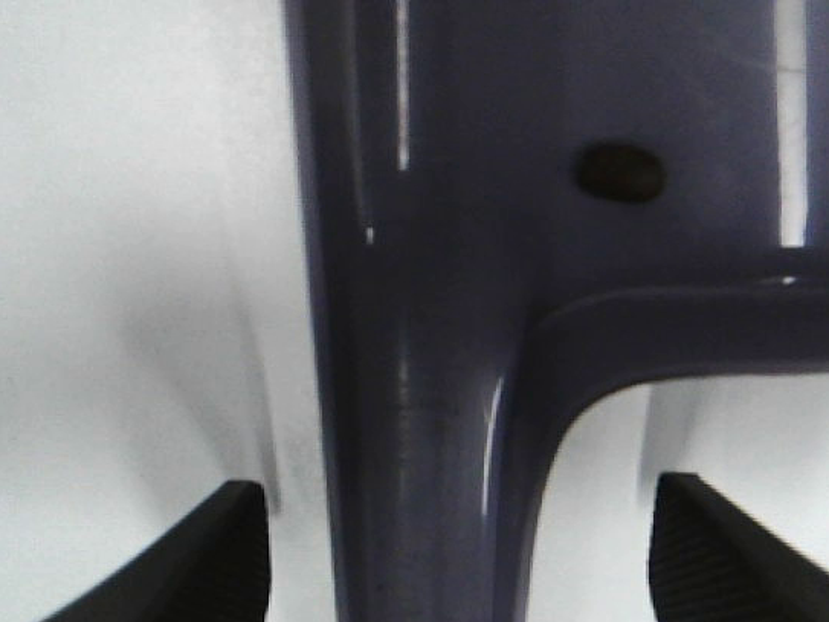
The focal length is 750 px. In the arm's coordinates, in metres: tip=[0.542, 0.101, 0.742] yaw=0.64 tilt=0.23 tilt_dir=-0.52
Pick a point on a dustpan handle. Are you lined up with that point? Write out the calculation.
Dustpan handle: pixel (431, 505)
Spot straight below the gripper: (449, 475)
Error right in the picture: about -0.003 m
Error up in the picture: about -0.006 m
Picture right, in the arm's axes = (cos(yaw), sin(yaw)) = (cos(0.64), sin(0.64)) = (0.802, 0.597)
Picture up, in the arm's axes = (-sin(yaw), cos(yaw)) = (-0.597, 0.802)
Move = error right * picture right + error up * picture up = -0.003 * (0.802, 0.597) + (-0.006) * (-0.597, 0.802) = (0.001, -0.007) m
Target = tip + move = (0.542, 0.101) + (0.001, -0.007) = (0.543, 0.094) m
Distance to move = sqrt(0.001^2 + (-0.007)^2) = 0.007 m
Lined up (within 0.02 m)? 0.007 < 0.02, so yes
